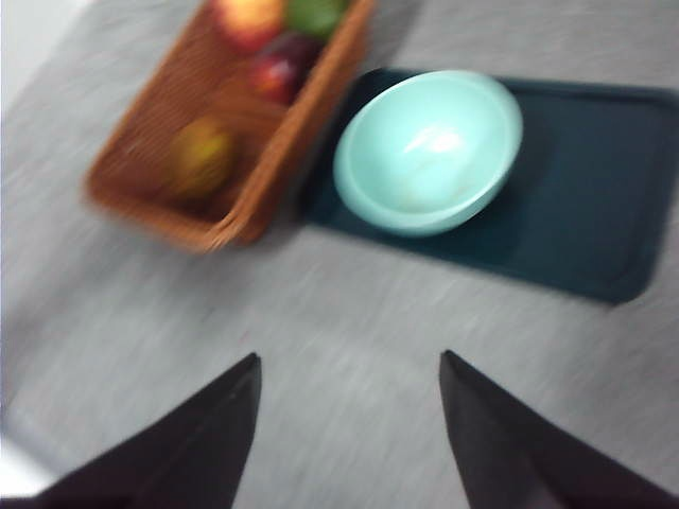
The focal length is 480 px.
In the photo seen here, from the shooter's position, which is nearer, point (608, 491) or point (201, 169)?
point (608, 491)

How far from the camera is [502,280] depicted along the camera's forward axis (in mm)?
330

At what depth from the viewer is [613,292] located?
298 mm

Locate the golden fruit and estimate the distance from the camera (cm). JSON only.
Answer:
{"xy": [203, 158], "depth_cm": 42.5}

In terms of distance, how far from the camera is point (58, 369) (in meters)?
0.438

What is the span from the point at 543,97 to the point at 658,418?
0.241m

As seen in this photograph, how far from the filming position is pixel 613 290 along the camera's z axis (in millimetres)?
298

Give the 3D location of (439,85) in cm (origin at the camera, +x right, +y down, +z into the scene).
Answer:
(6.7, -12.2, 34.9)

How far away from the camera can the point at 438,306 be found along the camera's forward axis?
338 mm

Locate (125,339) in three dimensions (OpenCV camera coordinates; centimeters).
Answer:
(-19.6, 7.7, 42.5)

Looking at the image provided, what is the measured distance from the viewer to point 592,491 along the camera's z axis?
0.066 meters

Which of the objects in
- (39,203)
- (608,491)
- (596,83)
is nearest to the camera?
(608,491)

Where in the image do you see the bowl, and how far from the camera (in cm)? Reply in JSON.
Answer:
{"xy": [429, 147], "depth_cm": 38.1}

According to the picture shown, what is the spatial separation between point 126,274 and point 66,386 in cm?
11.1

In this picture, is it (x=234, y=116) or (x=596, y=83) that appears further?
(x=234, y=116)

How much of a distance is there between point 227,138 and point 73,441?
0.291 metres

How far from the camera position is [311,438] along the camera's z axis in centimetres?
33.2

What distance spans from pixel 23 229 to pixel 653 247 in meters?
0.607

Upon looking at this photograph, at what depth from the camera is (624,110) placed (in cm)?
34.6
